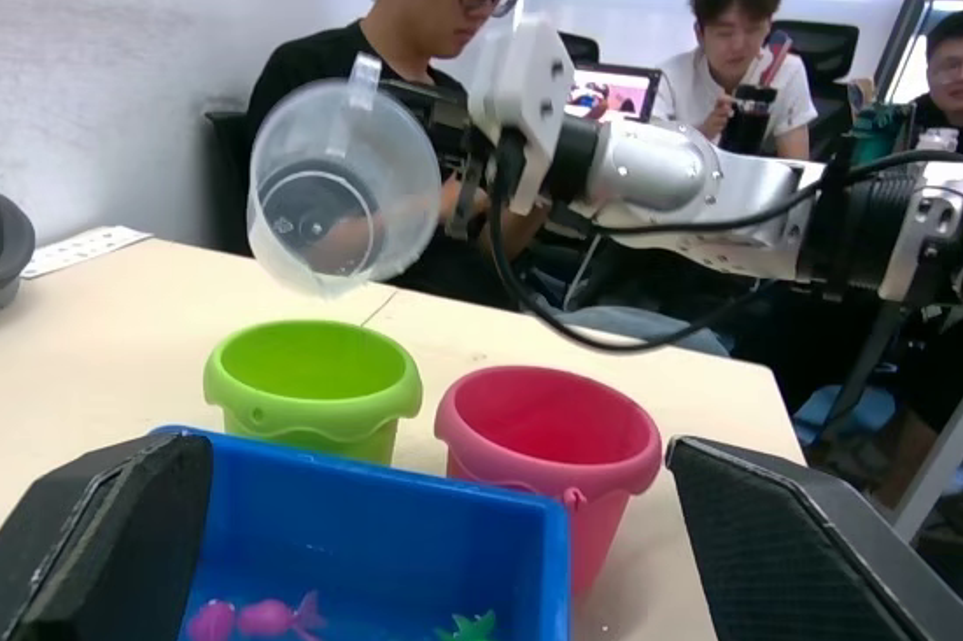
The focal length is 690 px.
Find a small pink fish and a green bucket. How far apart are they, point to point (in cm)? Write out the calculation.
Small pink fish: pixel (270, 619), depth ≈ 31.1 cm
Green bucket: pixel (363, 375), depth ≈ 44.3 cm
Difference in the image plane ≈ 12.2 cm
Depth difference = 44.3 − 31.1 = 13.2 cm
Distance = √(difference in the image plane² + depth difference²) = √(12.2² + 13.2²) = 18.0 cm
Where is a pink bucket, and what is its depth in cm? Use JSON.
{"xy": [541, 431], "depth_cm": 41.9}
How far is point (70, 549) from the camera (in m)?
0.063
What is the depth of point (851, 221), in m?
0.343
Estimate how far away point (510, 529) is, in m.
0.312
